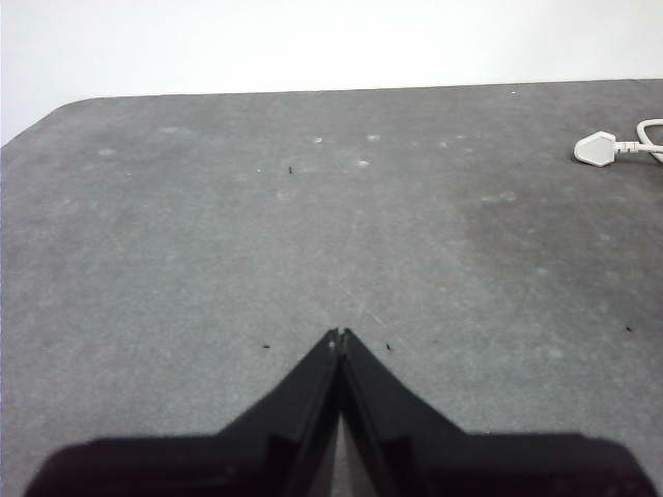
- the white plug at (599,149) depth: 46 centimetres.
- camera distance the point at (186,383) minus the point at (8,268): -9 centimetres.
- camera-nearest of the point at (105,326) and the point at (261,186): The point at (105,326).
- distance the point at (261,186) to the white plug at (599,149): 33 centimetres.
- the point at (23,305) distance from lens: 31 centimetres.
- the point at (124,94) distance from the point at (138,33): 9 centimetres.
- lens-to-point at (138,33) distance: 64 centimetres.
